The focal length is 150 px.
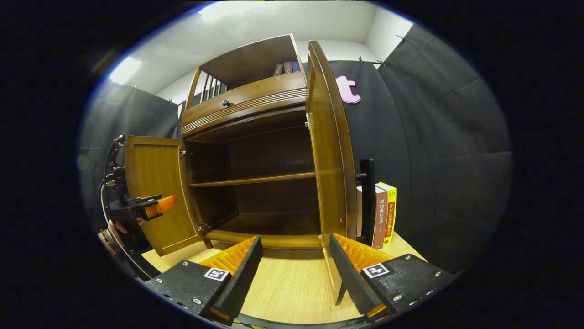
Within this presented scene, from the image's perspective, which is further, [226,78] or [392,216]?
[226,78]

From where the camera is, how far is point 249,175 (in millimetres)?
819

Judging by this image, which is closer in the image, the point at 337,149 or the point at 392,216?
the point at 337,149

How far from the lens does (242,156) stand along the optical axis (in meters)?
0.824

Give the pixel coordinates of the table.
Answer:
[287, 288]

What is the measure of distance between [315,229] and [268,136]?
0.584 m

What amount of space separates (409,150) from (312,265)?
3.124 ft

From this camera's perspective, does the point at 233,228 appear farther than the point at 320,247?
Yes

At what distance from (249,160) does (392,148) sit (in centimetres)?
91.0

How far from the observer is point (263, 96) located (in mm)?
420

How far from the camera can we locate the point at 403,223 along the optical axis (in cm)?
74.6

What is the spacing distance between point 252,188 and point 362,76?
1237 mm

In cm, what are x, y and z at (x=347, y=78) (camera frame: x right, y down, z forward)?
(41.7, -77.7, 85.7)

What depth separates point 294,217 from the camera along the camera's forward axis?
28.12 inches

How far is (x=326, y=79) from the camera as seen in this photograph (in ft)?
0.389

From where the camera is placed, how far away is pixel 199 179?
1.944 feet

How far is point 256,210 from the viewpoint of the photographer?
84.3 centimetres

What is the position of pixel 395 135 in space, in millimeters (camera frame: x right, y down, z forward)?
(690, -248, 778)
